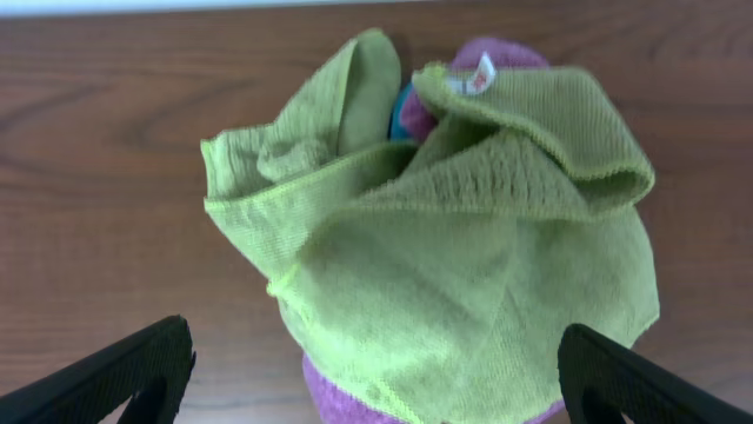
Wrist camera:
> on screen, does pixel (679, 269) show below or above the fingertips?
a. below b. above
b.
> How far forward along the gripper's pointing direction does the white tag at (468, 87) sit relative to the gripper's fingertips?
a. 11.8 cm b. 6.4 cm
a.
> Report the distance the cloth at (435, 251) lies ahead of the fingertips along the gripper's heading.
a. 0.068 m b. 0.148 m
a.
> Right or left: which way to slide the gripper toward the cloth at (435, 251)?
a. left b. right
b.
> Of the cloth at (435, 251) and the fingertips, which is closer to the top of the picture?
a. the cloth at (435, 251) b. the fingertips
a.
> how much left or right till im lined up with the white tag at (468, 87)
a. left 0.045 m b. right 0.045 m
b.
